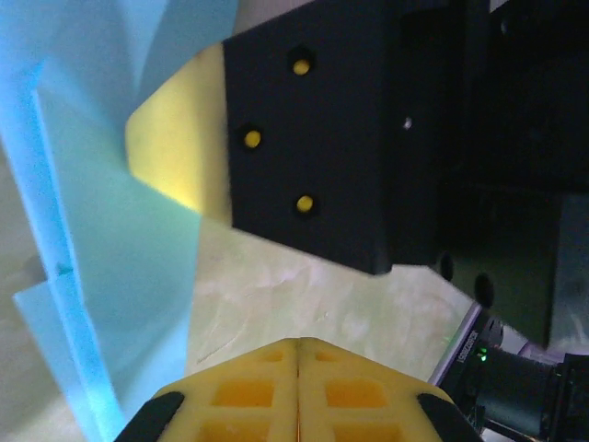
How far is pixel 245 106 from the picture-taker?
0.07 m

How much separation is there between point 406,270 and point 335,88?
186 millimetres

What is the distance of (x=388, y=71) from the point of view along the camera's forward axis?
0.215 feet

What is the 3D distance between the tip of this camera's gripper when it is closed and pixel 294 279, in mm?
56

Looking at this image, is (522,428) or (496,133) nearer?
(496,133)

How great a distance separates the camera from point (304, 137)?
0.227 ft

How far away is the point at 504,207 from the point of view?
5.9 cm

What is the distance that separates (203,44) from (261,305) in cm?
9.2

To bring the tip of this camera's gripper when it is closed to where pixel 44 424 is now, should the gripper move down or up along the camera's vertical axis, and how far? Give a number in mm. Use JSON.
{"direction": "down", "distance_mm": 21}

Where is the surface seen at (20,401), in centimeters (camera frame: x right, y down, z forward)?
(-6.4, 4.2, 8.4)

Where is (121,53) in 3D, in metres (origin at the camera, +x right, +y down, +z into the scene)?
(-0.045, -0.043, 0.092)

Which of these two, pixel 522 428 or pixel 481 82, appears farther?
pixel 522 428

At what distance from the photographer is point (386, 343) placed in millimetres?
222

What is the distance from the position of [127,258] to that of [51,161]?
31mm

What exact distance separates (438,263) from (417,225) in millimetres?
12

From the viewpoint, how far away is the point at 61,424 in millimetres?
91

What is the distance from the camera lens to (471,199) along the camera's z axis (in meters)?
0.07

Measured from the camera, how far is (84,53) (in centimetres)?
8.6

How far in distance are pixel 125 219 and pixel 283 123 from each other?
0.06 meters

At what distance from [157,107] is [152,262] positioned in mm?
46

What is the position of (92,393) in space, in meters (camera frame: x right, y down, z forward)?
(-0.054, 0.046, 0.096)

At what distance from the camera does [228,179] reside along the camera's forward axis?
0.239 feet

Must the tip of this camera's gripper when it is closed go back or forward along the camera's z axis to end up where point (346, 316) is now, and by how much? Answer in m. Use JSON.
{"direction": "forward", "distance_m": 0.089}

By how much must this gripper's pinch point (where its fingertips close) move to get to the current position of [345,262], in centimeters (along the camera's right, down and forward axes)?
(0.9, -2.1, -2.2)

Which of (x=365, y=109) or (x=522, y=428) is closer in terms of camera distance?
(x=365, y=109)
